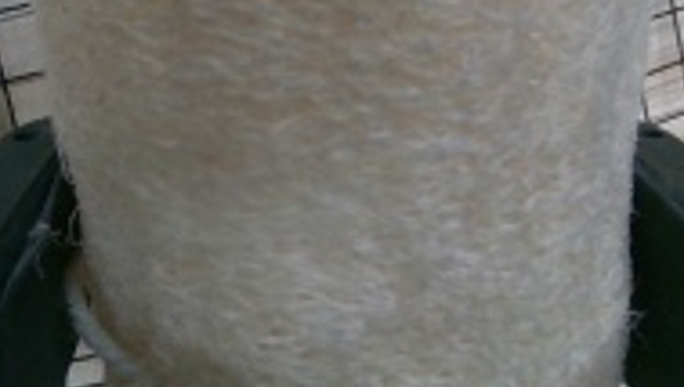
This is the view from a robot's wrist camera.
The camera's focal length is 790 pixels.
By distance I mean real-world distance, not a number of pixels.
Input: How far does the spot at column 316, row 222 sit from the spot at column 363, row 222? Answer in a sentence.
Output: The segment joining the spot at column 363, row 222 and the spot at column 316, row 222 has a length of 0.003 m.
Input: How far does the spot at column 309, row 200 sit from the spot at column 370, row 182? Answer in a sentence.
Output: The segment joining the spot at column 370, row 182 and the spot at column 309, row 200 has a length of 0.004 m.
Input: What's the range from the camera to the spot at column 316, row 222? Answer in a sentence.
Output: The camera is separated from the spot at column 316, row 222 by 0.053 m.
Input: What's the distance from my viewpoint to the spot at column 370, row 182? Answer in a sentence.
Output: Seen from the camera, the spot at column 370, row 182 lies at a depth of 0.052 m.
